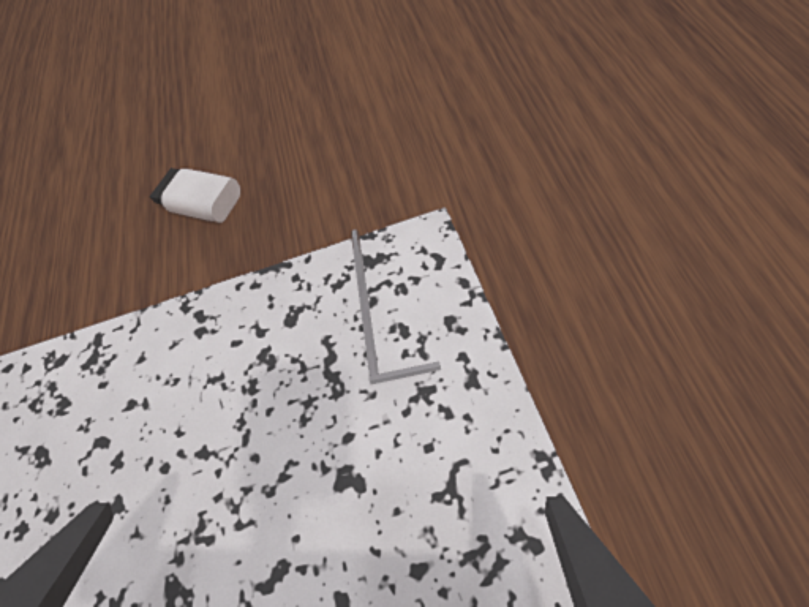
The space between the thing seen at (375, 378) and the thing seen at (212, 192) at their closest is 0.071m.
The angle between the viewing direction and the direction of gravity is 32°.
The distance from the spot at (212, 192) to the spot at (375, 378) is 0.134m.
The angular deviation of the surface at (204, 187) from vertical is 90°.
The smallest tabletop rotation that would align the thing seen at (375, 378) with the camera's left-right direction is 81°.
